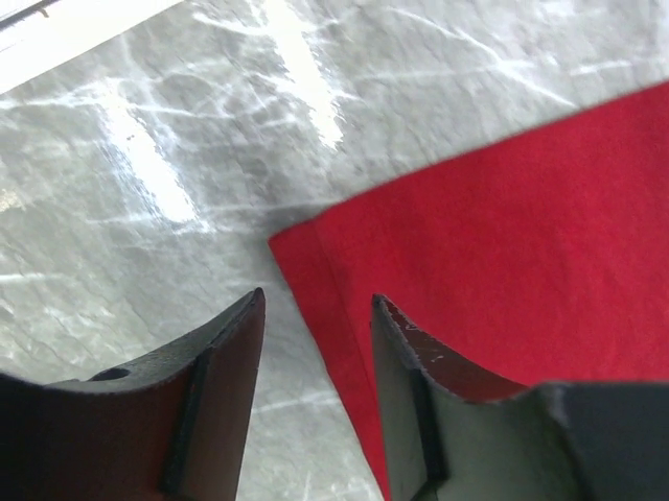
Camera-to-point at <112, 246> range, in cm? 17.2 cm.
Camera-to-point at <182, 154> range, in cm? 16.6 cm.
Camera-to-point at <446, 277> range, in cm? 20.2 cm.
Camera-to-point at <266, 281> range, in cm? 18.8 cm.
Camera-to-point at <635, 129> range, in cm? 19.5 cm.
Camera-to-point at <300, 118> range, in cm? 16.9 cm.
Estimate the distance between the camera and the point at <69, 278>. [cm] 17.3 cm.
